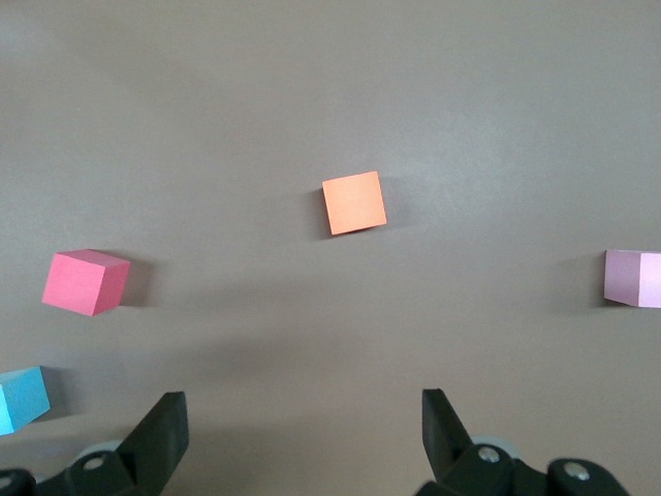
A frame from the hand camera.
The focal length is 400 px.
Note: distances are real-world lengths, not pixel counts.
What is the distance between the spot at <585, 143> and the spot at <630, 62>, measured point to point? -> 11.1 centimetres
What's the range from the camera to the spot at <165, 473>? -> 12.7 centimetres
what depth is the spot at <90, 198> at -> 49.7 centimetres
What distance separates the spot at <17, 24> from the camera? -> 48.4 centimetres
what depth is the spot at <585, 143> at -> 49.3 centimetres
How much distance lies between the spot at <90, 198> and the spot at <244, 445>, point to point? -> 37.0 centimetres
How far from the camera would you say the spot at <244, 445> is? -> 51.5 centimetres
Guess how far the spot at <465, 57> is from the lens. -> 48.7 centimetres
